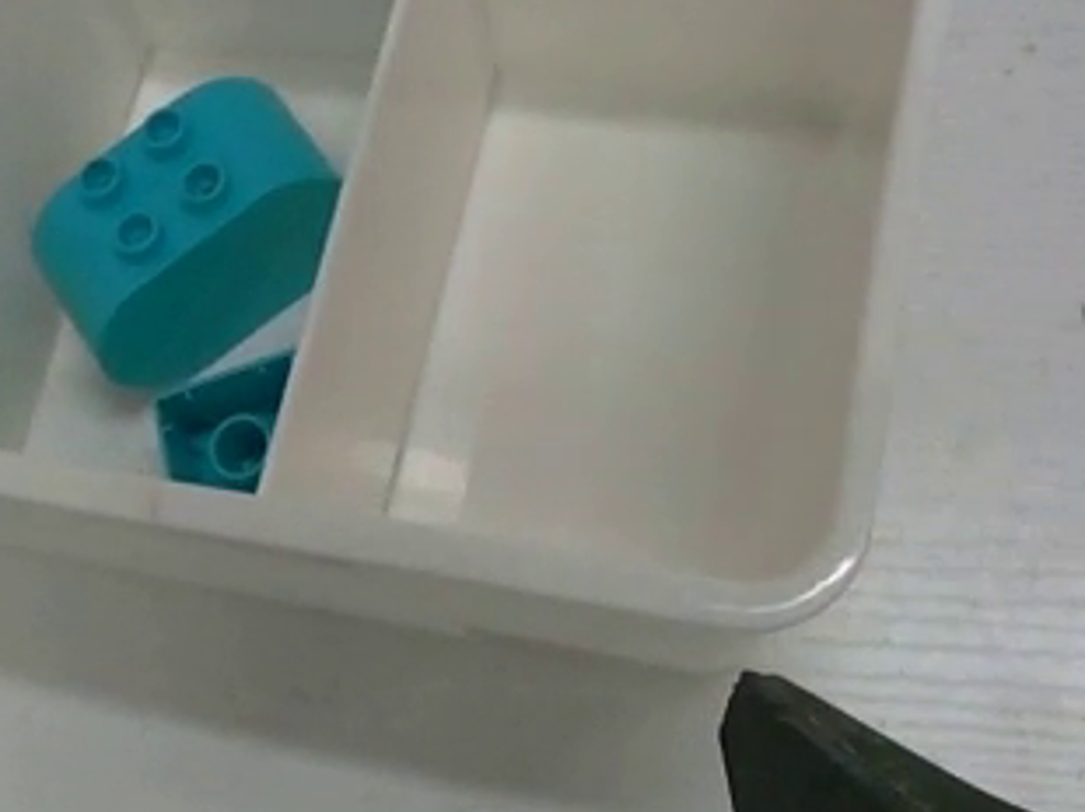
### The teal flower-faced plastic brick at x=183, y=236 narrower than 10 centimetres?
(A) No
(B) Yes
B

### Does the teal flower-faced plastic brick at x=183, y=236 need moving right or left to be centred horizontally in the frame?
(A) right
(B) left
A

